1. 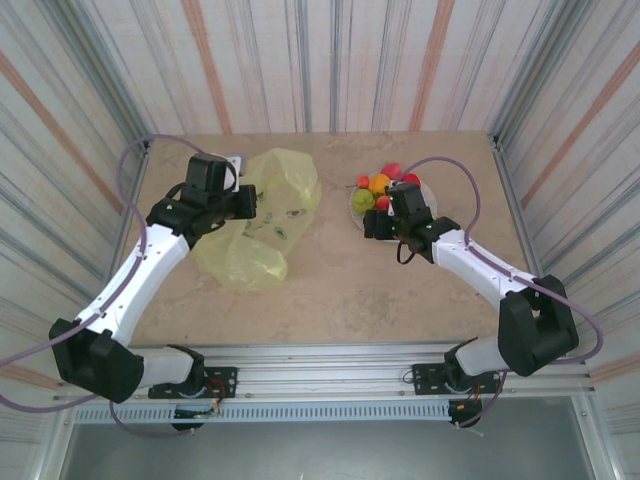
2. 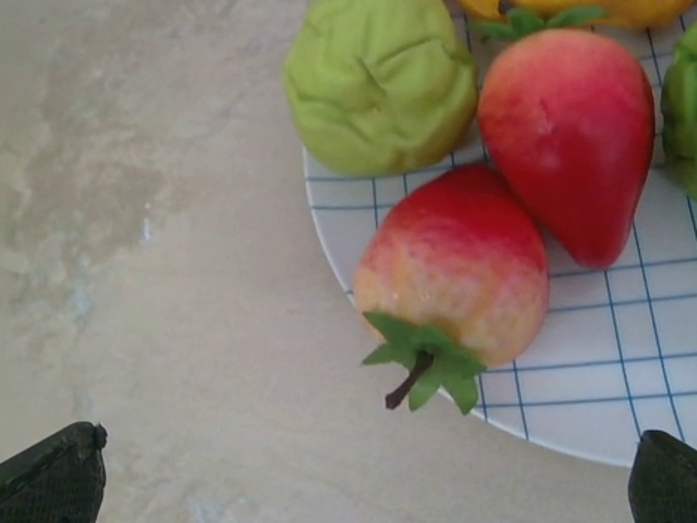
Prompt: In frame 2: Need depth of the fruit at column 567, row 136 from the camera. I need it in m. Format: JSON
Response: {"estimate_m": 0.168}

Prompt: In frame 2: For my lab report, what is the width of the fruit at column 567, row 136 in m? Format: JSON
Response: {"estimate_m": 0.054}

